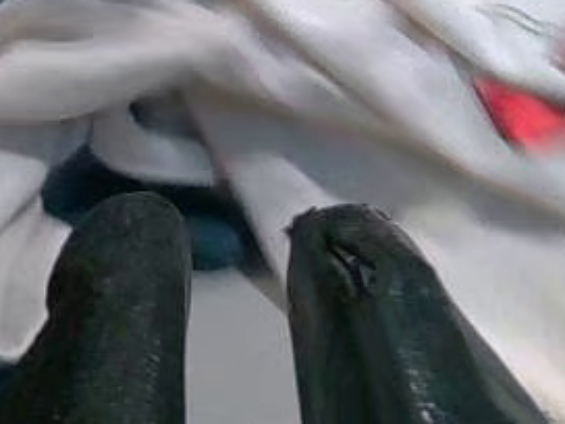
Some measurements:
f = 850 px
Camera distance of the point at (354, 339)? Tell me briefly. Roughly 7.3 cm.
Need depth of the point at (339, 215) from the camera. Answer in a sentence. Its depth is about 9.1 cm.
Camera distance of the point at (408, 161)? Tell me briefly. Estimated at 28.7 cm.
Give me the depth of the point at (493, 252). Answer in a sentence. The depth is 28.3 cm.
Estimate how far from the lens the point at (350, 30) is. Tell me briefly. Maybe 26.7 cm.
